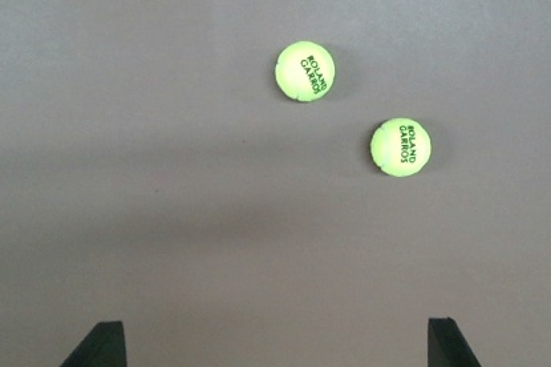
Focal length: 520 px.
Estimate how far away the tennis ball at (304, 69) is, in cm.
58.1
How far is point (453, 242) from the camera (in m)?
0.66
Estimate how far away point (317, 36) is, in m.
0.62
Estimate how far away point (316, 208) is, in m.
0.66
